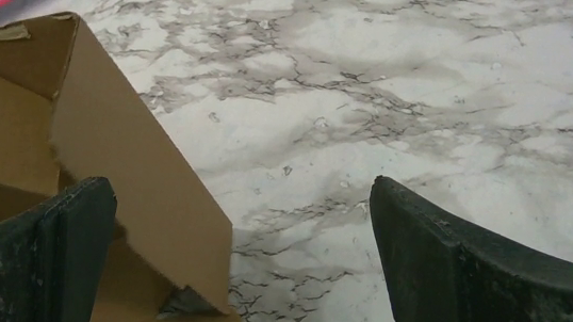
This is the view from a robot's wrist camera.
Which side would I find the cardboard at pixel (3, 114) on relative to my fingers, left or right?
left
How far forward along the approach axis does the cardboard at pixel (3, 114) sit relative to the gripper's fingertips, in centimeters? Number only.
4.0
